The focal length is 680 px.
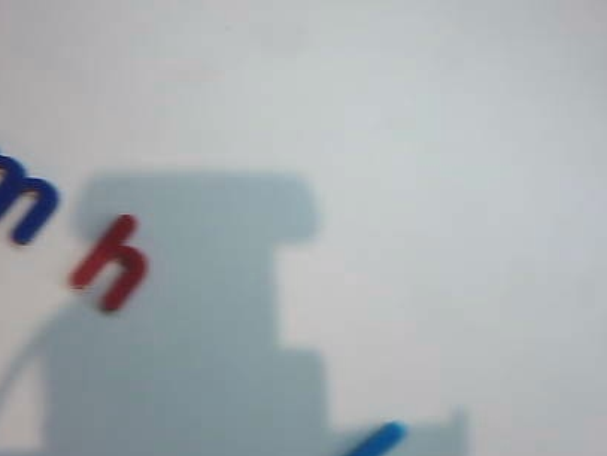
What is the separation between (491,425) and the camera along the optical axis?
0.270 metres

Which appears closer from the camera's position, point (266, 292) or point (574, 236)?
point (266, 292)

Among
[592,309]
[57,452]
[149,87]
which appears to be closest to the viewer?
[57,452]

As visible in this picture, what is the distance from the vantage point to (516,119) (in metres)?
0.288

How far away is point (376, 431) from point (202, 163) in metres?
0.124

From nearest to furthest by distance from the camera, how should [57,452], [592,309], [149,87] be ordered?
[57,452]
[149,87]
[592,309]

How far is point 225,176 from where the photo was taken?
264mm

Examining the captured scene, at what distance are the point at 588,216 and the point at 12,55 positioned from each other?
238 millimetres

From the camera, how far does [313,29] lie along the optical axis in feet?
0.910

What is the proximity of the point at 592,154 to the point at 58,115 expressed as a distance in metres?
0.219

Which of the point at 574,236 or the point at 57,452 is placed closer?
the point at 57,452

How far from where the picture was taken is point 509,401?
0.894 ft

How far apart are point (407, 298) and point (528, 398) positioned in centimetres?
6.6

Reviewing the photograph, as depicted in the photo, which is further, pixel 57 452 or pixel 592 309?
pixel 592 309

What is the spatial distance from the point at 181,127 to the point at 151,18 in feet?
0.142

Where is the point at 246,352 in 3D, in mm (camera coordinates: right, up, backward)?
(-21, -47, -256)

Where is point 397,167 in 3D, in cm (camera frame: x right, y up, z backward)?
(3.8, 2.5, -27.6)

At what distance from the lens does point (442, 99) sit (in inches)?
11.16

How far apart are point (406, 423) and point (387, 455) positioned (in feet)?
0.047

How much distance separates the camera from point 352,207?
271 millimetres

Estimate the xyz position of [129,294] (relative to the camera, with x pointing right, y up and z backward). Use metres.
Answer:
(-0.063, -0.024, -0.249)

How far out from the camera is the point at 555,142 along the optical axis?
11.43 inches

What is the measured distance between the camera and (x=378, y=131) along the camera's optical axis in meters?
0.277
